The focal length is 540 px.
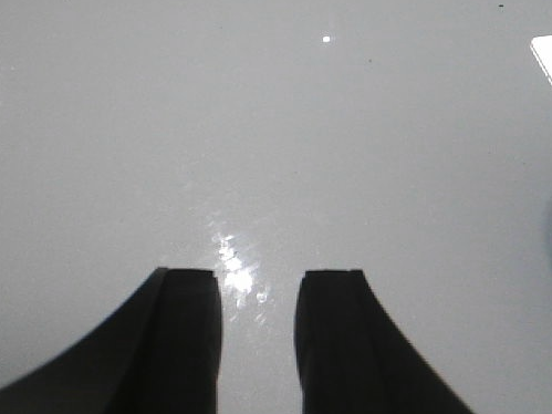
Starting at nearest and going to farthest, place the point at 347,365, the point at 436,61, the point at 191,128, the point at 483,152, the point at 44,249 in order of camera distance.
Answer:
the point at 347,365
the point at 44,249
the point at 483,152
the point at 191,128
the point at 436,61

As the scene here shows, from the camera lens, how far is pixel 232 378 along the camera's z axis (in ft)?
1.203

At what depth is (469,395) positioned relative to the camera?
0.355 metres

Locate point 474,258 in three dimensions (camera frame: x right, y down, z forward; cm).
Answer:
(14.6, 3.8, 41.0)

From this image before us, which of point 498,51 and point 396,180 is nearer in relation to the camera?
point 396,180

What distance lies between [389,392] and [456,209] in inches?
14.89

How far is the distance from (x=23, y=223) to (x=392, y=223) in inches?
11.95

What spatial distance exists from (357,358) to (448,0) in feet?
1.961

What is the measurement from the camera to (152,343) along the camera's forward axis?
93 millimetres

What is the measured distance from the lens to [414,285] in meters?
0.400

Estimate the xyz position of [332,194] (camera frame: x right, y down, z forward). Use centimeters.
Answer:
(4.7, -1.1, 45.2)

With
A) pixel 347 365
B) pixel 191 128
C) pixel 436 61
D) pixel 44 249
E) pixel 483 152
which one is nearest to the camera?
pixel 347 365

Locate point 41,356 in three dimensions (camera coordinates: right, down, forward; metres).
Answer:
(-0.164, 0.105, 0.383)

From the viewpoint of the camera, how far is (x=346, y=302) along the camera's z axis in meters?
0.105

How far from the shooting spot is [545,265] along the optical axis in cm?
40.4

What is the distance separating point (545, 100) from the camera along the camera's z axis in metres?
0.501

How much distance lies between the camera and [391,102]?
512mm

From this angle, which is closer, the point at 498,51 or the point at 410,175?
the point at 410,175

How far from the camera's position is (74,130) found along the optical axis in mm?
514

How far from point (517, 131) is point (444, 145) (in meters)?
0.066

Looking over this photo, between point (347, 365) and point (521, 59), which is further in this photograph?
point (521, 59)

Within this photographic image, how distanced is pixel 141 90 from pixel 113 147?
0.261 feet

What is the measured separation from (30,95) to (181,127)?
0.172 meters
